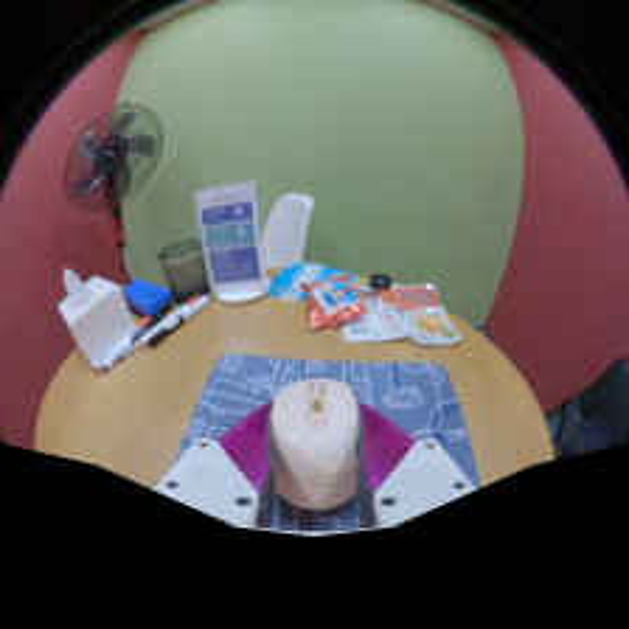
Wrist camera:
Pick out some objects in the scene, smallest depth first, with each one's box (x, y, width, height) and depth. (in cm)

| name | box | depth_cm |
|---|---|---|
| blue patterned mat | [177, 354, 303, 177] | 25.5 |
| white sign stand | [197, 180, 73, 123] | 34.8 |
| blue box | [124, 281, 47, 36] | 35.7 |
| white food pouch | [407, 306, 56, 39] | 36.7 |
| red snack packet | [300, 275, 65, 54] | 37.4 |
| marker pen | [140, 295, 71, 53] | 38.6 |
| red snack packet | [393, 284, 48, 28] | 42.0 |
| blue plastic packet | [270, 261, 87, 39] | 47.3 |
| white chair | [264, 194, 50, 73] | 83.8 |

